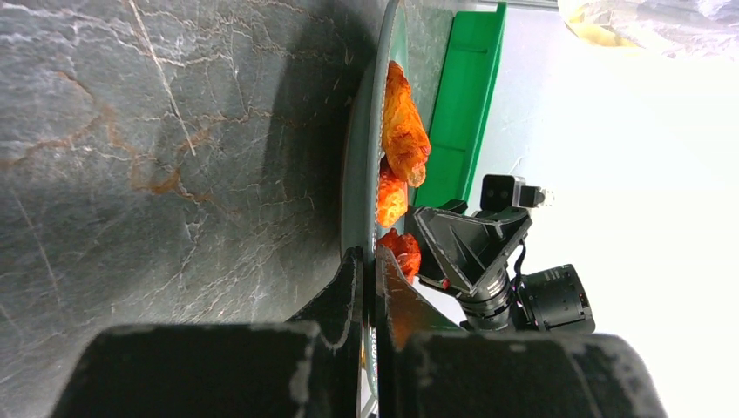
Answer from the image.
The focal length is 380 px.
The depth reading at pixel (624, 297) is 674 millimeters.
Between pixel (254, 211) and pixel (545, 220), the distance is 664 millimeters.
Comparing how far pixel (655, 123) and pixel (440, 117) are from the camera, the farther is pixel (655, 123).
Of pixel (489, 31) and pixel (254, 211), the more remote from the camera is pixel (489, 31).
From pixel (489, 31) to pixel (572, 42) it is 331 millimeters.
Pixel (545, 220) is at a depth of 705 millimeters.
